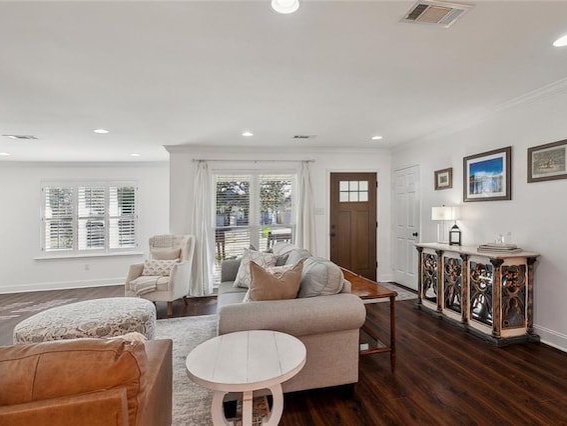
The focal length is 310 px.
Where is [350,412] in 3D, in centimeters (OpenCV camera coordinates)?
(45, 132, 205)

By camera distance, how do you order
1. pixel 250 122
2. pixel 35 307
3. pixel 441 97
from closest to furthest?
1. pixel 441 97
2. pixel 250 122
3. pixel 35 307

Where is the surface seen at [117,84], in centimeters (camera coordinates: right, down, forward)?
(-141, -109, 270)

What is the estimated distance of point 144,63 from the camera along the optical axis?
2326mm

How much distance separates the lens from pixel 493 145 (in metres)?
3.50

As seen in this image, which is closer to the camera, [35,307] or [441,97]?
[441,97]

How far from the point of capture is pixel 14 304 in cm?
506

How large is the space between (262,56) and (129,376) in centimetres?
206

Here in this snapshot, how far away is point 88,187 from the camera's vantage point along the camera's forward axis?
6.29 m

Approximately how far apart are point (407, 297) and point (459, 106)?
276cm

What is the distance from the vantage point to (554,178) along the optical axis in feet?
9.32

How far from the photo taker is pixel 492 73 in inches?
99.1

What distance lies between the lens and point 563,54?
87.4 inches

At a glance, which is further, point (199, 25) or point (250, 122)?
point (250, 122)

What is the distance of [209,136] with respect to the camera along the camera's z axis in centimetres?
454

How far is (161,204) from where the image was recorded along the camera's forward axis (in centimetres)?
651

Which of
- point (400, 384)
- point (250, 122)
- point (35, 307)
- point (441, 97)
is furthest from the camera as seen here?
point (35, 307)

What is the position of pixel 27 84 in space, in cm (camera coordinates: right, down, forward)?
(-216, -108, 270)

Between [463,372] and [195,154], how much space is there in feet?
15.1

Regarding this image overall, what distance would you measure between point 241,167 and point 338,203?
1.84 meters

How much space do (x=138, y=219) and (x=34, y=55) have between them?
14.9 feet

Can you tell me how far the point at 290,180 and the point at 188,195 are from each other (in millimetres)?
1765

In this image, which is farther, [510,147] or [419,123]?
[419,123]
